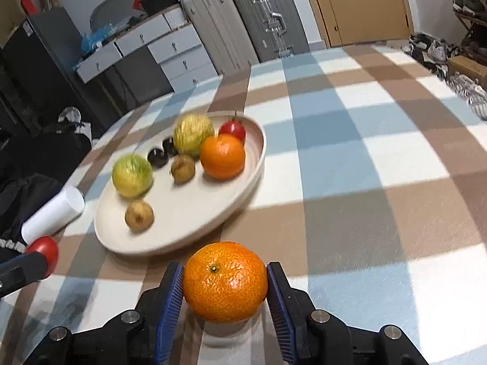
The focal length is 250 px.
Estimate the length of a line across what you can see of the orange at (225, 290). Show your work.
Physical span ≈ 3.8 cm
Edges: (225, 241), (225, 323)
Span in pixels = 323 - 241 = 82 px
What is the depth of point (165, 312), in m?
0.083
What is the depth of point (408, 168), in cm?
15.9
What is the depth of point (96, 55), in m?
1.412
